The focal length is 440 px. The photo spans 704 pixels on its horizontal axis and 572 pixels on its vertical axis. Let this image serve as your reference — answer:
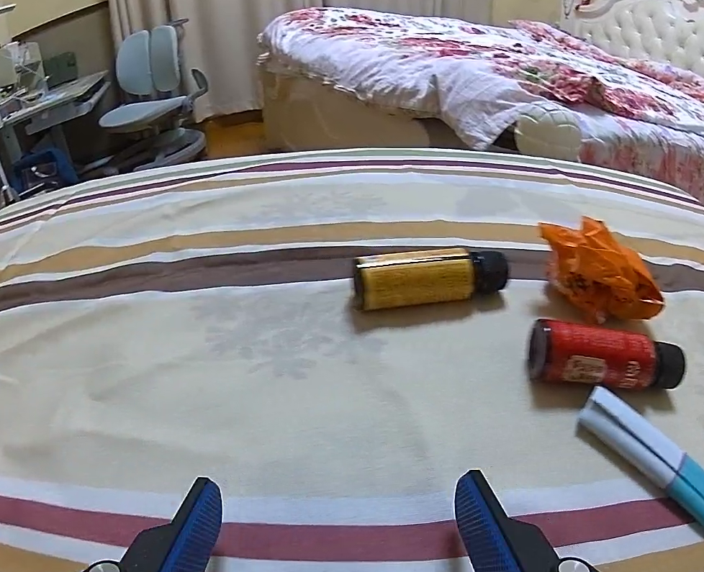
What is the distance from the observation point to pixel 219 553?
110mm

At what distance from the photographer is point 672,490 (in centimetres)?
11.3

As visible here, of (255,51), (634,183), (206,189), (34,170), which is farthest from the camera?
(255,51)

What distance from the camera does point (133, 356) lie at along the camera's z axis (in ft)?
0.586

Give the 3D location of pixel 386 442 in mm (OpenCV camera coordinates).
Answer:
(12, 52, 142)

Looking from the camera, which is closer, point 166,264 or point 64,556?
point 64,556

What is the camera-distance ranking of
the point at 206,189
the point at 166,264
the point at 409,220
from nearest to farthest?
the point at 166,264 < the point at 409,220 < the point at 206,189

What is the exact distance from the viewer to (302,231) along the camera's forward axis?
258 mm

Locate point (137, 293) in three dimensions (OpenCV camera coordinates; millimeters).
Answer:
(-114, 0, 217)

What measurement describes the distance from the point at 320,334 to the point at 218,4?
2.729 metres

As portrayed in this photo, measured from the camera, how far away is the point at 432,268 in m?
0.188

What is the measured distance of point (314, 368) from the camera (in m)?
0.171

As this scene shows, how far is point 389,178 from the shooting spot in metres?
0.317

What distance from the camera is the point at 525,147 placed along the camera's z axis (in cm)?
54.6

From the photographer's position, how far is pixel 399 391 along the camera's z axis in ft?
0.524

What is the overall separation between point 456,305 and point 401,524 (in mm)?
108

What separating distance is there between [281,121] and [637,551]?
2049 mm

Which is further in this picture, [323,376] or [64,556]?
[323,376]

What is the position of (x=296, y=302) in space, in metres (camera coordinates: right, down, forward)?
(-0.025, 0.007, 0.204)

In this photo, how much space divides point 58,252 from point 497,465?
301 mm

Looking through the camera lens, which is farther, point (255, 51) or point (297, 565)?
point (255, 51)

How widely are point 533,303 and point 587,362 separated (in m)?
0.057

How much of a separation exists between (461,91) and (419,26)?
5.006 ft
